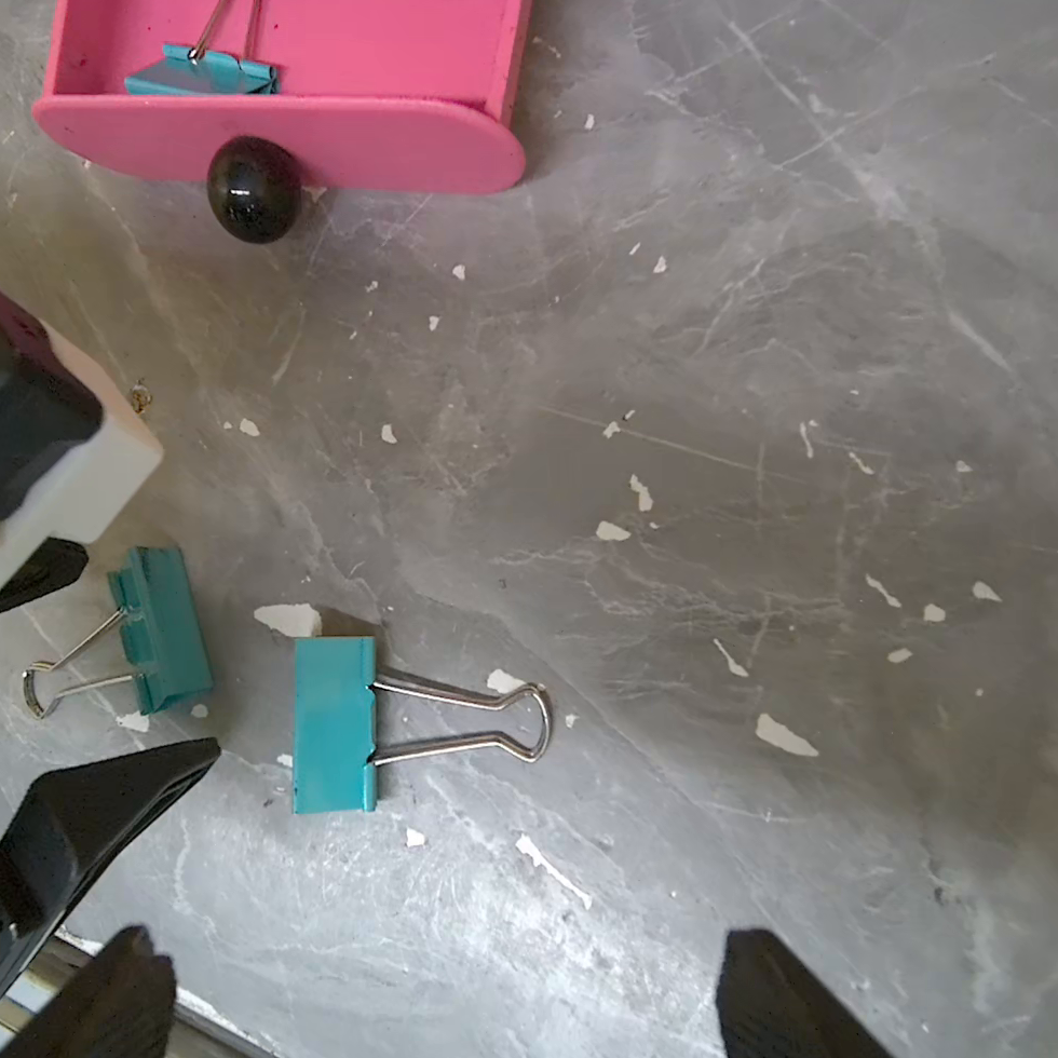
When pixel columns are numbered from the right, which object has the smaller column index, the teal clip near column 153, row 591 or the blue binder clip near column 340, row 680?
The blue binder clip.
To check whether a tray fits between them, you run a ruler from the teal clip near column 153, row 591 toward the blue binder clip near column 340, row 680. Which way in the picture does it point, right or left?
Right.
